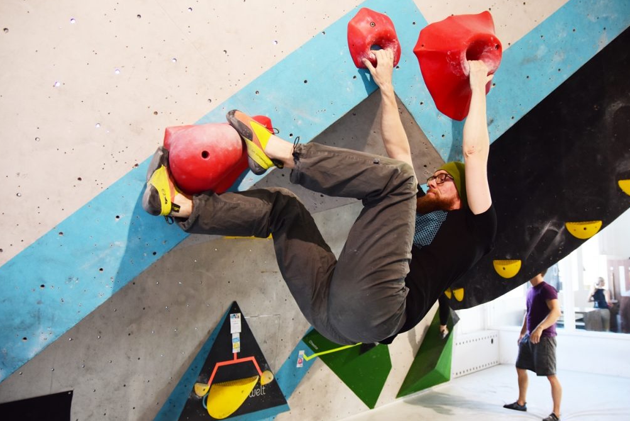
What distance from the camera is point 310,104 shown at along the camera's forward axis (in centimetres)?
168

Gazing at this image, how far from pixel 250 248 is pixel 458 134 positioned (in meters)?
1.35

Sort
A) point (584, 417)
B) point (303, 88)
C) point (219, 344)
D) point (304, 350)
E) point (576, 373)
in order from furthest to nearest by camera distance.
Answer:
point (576, 373) → point (584, 417) → point (304, 350) → point (219, 344) → point (303, 88)

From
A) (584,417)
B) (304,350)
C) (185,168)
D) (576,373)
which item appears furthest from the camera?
(576,373)

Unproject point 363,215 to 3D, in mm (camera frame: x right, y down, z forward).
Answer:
(150, 15, 1356)

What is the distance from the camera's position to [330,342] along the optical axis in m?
3.13

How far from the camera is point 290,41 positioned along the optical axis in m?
1.66

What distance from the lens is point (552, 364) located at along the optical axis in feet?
12.0

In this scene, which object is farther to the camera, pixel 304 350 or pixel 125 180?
pixel 304 350

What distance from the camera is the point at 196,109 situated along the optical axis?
1.53m

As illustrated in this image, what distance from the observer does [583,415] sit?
3721 mm

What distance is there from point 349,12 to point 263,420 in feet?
7.75

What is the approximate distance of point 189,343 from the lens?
2377mm

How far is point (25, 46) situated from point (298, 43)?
899 millimetres

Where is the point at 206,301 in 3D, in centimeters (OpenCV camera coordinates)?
(-60, 51, 244)

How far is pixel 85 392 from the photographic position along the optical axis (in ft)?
6.72

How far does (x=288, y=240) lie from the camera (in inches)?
56.1

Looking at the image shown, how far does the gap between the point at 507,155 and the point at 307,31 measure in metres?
1.59

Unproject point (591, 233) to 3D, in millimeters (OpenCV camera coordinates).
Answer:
(1533, 129, 2437)

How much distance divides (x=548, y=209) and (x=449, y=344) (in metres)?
2.34

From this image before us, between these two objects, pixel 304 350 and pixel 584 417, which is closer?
pixel 304 350

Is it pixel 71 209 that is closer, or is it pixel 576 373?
pixel 71 209

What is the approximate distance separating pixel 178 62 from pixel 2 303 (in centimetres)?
94
